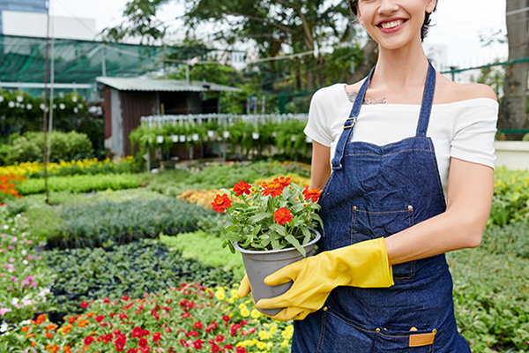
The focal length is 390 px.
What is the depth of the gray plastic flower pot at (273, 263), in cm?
110.6
